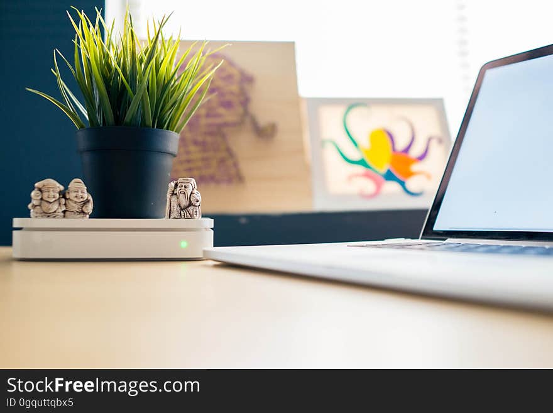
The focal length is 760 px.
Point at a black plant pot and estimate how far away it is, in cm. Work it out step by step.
Location: (127, 169)
Edge pixels: (95, 127), (162, 217)
Size in the image = sqrt((162 - 95)^2 + (217 - 127)^2) = 112 px
Actual size: about 9.8 cm
Distance from the camera = focal length * actual size / size in the image = 760 * 9.8 / 112 = 66.5 cm
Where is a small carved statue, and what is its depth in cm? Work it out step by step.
Location: (77, 200)
Edge pixels: (76, 178), (78, 217)
Size in the image = sqrt((78 - 76)^2 + (217 - 178)^2) = 39 px
Actual size: about 3.4 cm
Distance from the camera = focal length * actual size / size in the image = 760 * 3.4 / 39 = 66.3 cm
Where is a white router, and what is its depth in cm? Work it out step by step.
Location: (110, 239)
Edge pixels: (14, 239), (212, 239)
Size in the image = 212 - 14 = 198 px
Actual size: about 16.2 cm
Distance from the camera = focal length * actual size / size in the image = 760 * 16.2 / 198 = 62.2 cm
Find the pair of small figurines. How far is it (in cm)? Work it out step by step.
Location: (60, 201)
Edge pixels: (31, 199), (92, 200)
Size in the image = sqrt((92 - 31)^2 + (200 - 199)^2) = 61 px
Actual size: about 5.2 cm
Distance from the camera = focal length * actual size / size in the image = 760 * 5.2 / 61 = 64.8 cm
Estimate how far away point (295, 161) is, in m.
0.99
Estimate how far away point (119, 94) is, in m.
0.68
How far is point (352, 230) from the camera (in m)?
1.00
